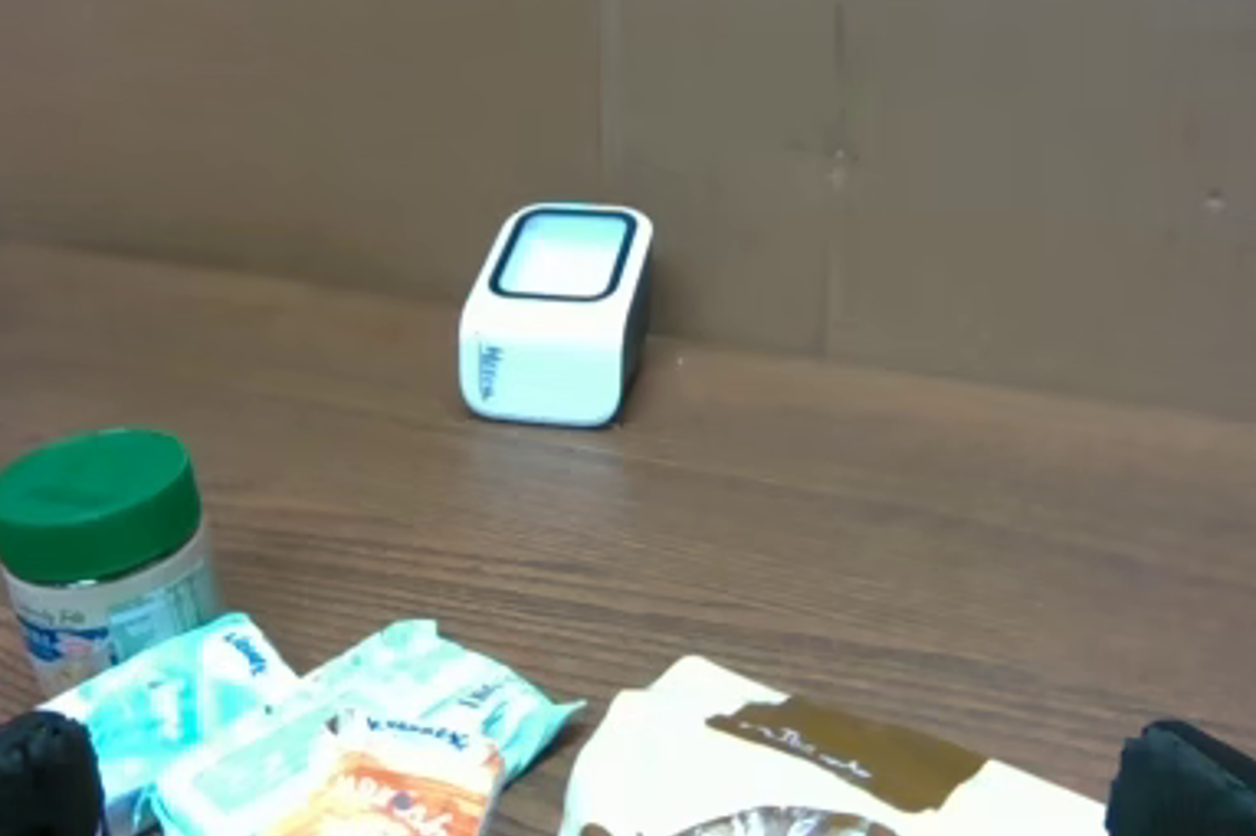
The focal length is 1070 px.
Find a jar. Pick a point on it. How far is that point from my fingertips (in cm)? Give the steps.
Where the fingertips would meet: at (611, 769), depth ~ 9.5 cm
Jar: at (100, 545), depth ~ 34.2 cm
Forward = object depth - fingertip depth = 34.2 - 9.5 = 24.7 cm
Right of the fingertips ~ -16.6 cm
Down from the fingertips ~ 1.9 cm
Distance = sqrt(forward**2 + right**2 + down**2) = sqrt(24.7**2 + (-16.6)**2 + 1.9**2) = 29.8 cm
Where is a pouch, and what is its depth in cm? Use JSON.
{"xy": [890, 811], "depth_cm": 29.6}
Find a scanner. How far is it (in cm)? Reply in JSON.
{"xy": [555, 313], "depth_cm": 55.5}
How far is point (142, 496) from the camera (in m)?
0.35
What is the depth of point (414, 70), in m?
0.70
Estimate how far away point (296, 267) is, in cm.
81.5
